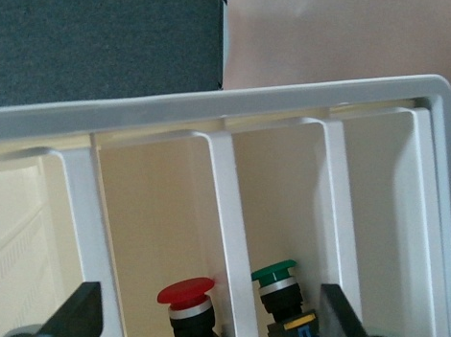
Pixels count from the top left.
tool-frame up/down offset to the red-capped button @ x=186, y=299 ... down by 2.9 centimetres
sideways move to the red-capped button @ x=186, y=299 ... left by 2.0 centimetres
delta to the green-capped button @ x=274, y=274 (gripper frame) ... right by 3.9 centimetres, down by 2.6 centimetres, forward by 10.1 centimetres
